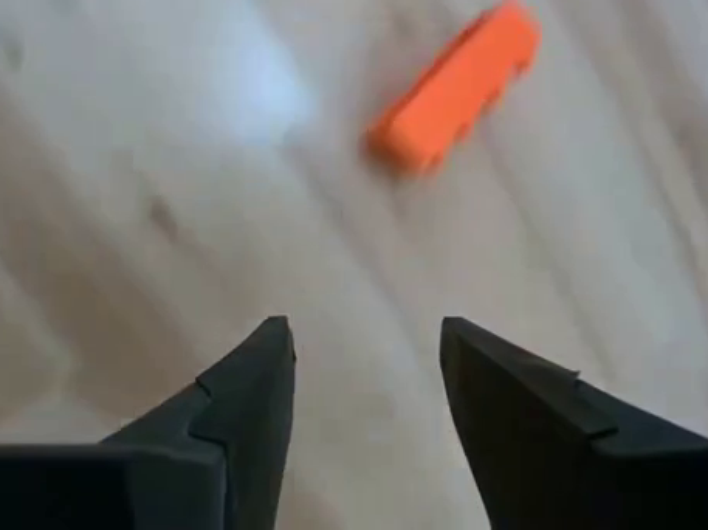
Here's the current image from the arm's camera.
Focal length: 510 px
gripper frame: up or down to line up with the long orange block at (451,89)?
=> up
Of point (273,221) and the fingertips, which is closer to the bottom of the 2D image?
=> the fingertips
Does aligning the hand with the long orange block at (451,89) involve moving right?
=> yes
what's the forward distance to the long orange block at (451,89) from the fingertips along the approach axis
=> 8.6 cm
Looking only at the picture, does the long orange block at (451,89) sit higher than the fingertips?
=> yes
